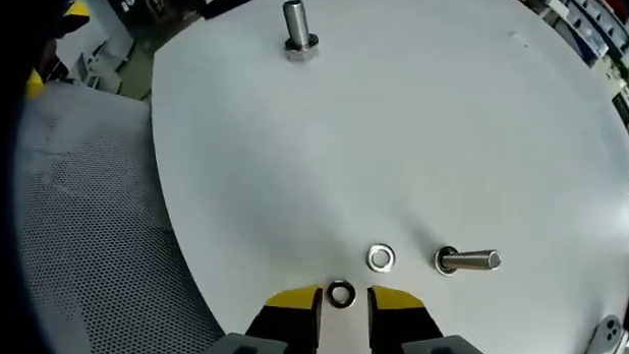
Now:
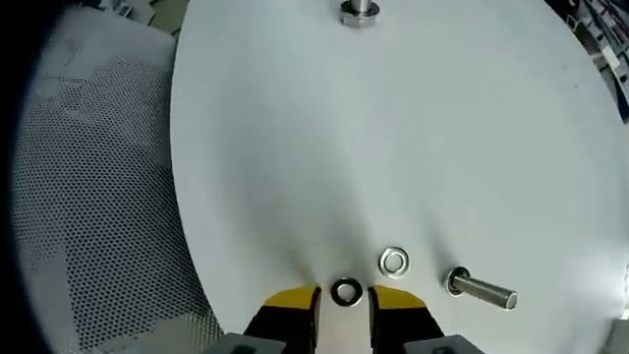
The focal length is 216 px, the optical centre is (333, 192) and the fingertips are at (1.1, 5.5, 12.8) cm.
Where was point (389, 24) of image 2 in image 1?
[330, 50]
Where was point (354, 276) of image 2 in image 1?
[346, 278]
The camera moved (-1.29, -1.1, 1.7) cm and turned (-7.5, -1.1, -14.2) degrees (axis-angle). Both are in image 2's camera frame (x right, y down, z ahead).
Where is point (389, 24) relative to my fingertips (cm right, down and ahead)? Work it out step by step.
In image 1: (330, 50)
Lens distortion: too large to triangulate
Estimated depth ~ 15.8 cm
Right of the camera ~ 5.5 cm
Down from the camera ~ -16.4 cm
Offset = (right, down, depth) - fingertips = (5.5, -16.4, 15.8) - (1.1, 5.5, 12.8) = (4.4, -21.9, 3.0) cm
If I closed now, would that point be between the fingertips? no
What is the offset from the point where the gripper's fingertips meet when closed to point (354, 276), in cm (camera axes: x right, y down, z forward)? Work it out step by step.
In image 1: (346, 278)
Lens distortion: small
With the camera's turn undone = (346, 278) rotated by (7.5, 1.1, 14.2) degrees = (332, 248)
Parallax in y = 248 - 276 = -28 px
Pixels from centre = 248 - 192 = 56 px
Depth = (focal length * move down - pixels from centre * move ahead) / parallax = (216 * (-1.1) - 56 * 1.7) / (-28) = (-237.6 - 95.2) / (-28) = -332.8 / (-28) = 11.9 cm
Right of the camera ~ 1.2 cm
Down from the camera ~ 4.9 cm
Offset = (right, down, depth) - fingertips = (1.2, 4.9, 11.9) - (1.1, 5.5, 12.8) = (0.1, -0.6, -0.9) cm
If I closed now, would that point be between the fingertips? yes
